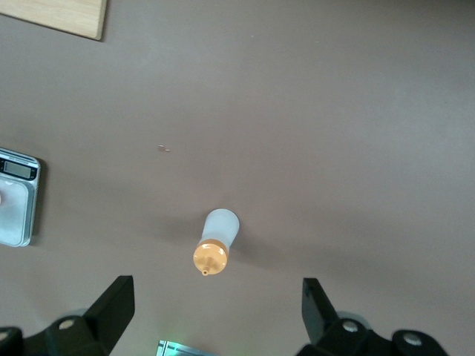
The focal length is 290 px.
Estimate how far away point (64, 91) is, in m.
0.568
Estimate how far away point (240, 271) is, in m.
0.623
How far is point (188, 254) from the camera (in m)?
0.623
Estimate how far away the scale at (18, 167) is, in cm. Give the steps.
Actual span ≈ 19.6 cm
Opposite edges: (20, 153), (20, 245)
Span in the image = 245 − 153 = 92 px
Distance from the camera = focal length × actual span ÷ span in the image = 290 × 19.6 ÷ 92 = 61.8 cm
